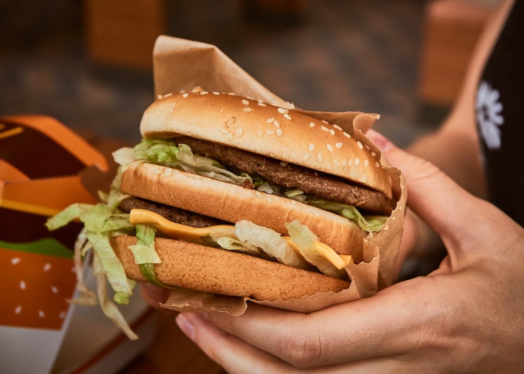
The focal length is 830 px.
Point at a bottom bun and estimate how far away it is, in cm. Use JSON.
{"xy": [226, 270], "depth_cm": 31.2}
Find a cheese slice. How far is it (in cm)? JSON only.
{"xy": [206, 230], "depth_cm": 32.0}
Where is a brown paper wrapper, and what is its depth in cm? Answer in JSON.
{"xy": [233, 77], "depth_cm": 37.1}
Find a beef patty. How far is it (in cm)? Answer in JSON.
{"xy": [293, 176], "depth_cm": 32.7}
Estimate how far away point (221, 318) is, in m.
0.329
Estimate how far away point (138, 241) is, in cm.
31.9
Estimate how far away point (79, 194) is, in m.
0.364
